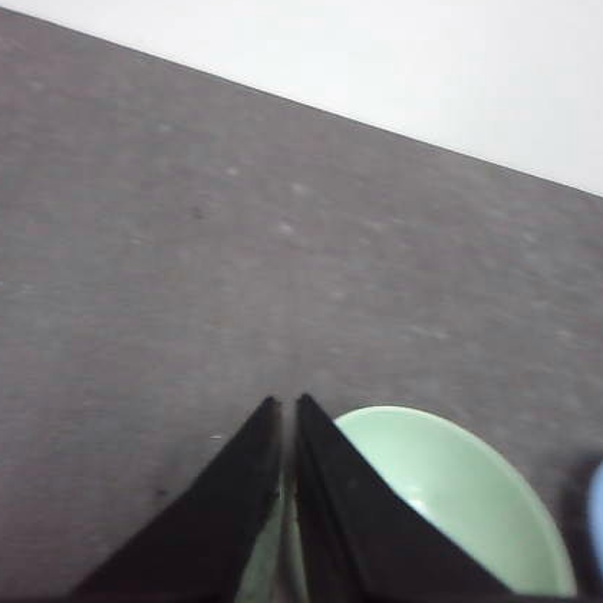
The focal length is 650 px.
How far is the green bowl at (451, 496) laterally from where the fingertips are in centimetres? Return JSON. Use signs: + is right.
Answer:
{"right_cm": 8.6}
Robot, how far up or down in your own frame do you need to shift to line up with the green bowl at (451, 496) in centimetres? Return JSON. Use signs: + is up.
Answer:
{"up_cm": -17.2}
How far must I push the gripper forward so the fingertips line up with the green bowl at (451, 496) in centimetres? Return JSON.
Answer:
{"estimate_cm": 18.1}
